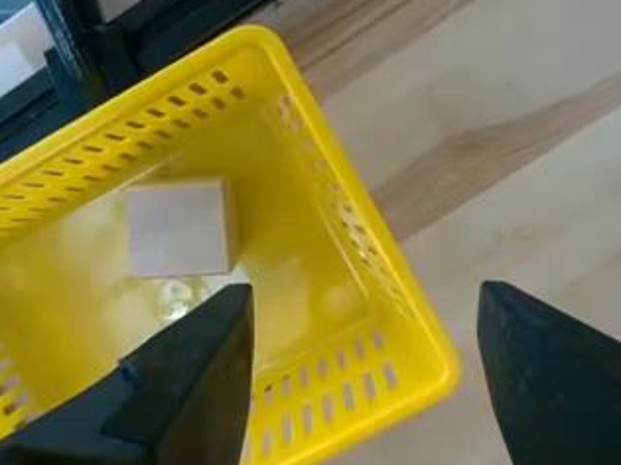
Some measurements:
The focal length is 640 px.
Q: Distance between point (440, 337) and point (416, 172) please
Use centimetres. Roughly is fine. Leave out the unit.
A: 7
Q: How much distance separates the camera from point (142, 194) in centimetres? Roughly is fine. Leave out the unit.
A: 19
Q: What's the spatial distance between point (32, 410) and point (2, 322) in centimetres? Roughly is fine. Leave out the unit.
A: 3
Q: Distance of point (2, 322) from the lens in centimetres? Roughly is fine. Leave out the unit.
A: 23
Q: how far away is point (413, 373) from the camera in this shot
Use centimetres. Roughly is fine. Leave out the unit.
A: 18
